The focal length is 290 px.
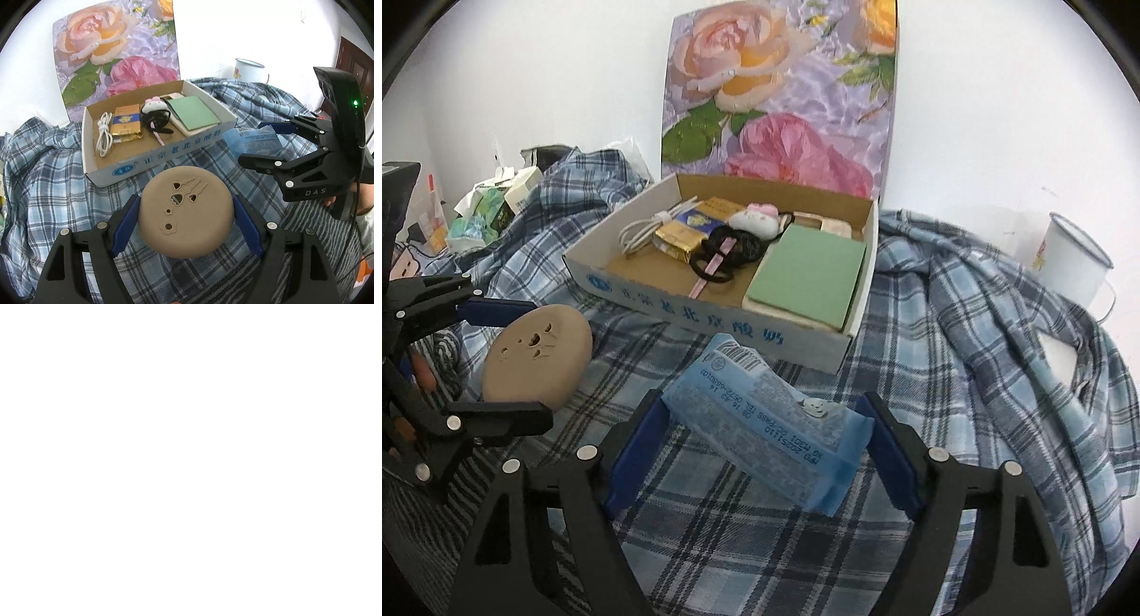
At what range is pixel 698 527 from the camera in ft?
0.357

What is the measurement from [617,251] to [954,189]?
0.403 m

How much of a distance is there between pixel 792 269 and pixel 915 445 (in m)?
0.158

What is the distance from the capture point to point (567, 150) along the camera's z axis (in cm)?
41.2

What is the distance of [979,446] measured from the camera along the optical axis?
0.122 meters

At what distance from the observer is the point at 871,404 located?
0.099 m

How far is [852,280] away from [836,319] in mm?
38

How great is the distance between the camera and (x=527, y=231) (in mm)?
298

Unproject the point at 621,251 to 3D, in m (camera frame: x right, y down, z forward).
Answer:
(-0.143, -0.067, 0.269)

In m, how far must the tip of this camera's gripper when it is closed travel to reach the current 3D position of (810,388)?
0.047

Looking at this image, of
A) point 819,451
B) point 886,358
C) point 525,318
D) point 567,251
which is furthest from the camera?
point 567,251

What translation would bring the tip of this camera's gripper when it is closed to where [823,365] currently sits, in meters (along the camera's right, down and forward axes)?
(0.036, -0.008, 0.039)

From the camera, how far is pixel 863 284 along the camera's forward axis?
173 millimetres

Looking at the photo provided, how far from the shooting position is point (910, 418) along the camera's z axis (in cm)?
14.5

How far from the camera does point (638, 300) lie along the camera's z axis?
19.4 cm

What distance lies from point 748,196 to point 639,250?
130 millimetres

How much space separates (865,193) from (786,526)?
293mm

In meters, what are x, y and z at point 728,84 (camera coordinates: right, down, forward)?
(-0.038, -0.275, 0.264)

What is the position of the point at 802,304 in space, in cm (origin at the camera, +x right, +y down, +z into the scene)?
(2.7, -0.8, 19.3)

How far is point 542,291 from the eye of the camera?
9.57 inches

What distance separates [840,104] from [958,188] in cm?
18.4

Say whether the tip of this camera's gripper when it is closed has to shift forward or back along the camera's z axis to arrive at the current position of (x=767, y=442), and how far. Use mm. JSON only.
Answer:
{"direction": "back", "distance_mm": 40}

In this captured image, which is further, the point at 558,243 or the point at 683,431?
the point at 558,243

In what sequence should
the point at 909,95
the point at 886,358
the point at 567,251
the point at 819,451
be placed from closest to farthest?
1. the point at 819,451
2. the point at 886,358
3. the point at 567,251
4. the point at 909,95

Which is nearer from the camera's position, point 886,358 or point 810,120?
point 886,358

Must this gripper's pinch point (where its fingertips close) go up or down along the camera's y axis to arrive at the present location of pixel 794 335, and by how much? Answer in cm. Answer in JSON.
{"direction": "up", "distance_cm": 2.7}

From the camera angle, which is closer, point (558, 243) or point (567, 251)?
point (567, 251)
